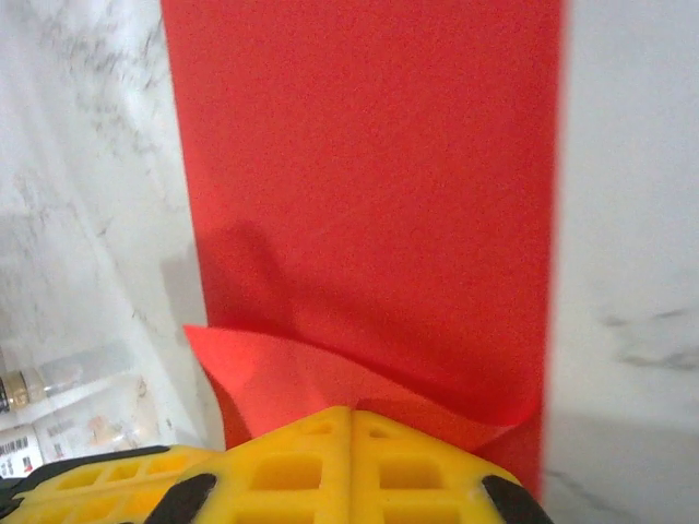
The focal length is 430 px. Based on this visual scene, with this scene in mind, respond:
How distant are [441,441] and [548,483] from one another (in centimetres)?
1.7

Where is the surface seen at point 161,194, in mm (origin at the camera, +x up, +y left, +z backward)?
(23, 62, -140)

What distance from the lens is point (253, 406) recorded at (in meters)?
0.120

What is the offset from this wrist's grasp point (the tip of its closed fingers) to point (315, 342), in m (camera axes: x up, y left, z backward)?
(0.018, 0.008, -0.006)

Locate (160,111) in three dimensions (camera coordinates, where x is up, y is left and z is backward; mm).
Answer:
(47, 58, -130)

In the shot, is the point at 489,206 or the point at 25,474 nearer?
the point at 489,206

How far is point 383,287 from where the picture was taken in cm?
8.2

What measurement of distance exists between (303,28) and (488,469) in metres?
0.085

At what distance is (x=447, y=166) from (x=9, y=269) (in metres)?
0.435

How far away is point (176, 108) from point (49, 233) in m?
0.182

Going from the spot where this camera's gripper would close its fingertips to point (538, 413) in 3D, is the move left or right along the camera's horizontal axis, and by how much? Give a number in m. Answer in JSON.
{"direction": "right", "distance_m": 0.028}

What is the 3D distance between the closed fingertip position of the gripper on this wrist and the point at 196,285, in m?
0.071

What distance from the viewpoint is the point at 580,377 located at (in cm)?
6.0

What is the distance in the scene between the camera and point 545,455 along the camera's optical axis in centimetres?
6.6

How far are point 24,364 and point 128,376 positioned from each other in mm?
309

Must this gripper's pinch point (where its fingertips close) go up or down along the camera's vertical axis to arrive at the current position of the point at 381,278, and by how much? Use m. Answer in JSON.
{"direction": "up", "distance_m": 0.033}

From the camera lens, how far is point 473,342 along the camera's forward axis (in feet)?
0.233

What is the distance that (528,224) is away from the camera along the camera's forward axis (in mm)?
61

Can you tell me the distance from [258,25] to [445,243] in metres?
0.063

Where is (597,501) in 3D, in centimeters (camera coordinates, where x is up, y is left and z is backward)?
(-3.4, -3.6, -6.2)

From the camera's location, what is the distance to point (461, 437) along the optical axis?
76 mm

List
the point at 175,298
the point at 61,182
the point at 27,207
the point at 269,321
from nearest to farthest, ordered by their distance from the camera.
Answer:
the point at 269,321
the point at 175,298
the point at 61,182
the point at 27,207

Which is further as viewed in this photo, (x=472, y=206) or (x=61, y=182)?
(x=61, y=182)

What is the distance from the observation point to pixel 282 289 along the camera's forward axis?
4.10 inches

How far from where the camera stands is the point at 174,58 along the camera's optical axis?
0.118 metres

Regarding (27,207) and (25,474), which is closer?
(27,207)

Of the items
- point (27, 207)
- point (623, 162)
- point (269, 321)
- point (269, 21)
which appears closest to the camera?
point (623, 162)
